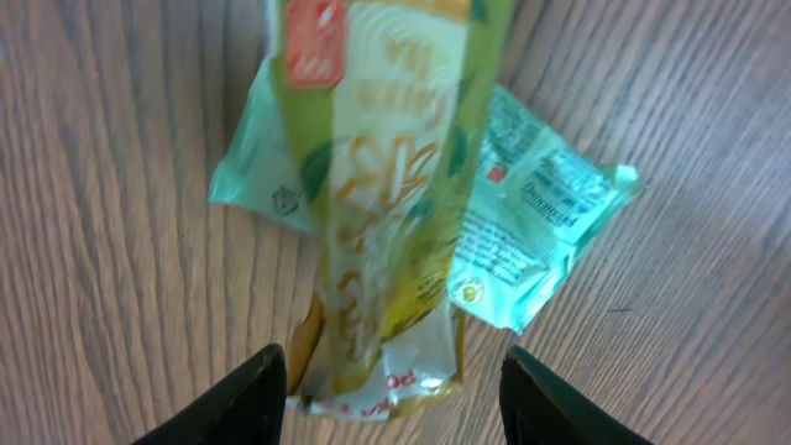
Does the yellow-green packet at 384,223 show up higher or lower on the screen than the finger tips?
Higher

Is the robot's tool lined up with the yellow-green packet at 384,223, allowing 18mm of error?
No

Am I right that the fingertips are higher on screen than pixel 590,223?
No

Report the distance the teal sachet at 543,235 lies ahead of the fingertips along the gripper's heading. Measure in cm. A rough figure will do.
4

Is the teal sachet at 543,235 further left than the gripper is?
No

